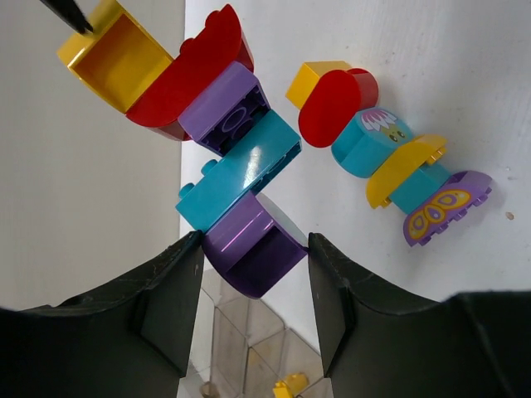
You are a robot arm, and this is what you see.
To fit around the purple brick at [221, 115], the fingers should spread 34 millimeters.
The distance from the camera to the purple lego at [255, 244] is 134 millimeters.
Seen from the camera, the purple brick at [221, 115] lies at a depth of 123 millimeters.
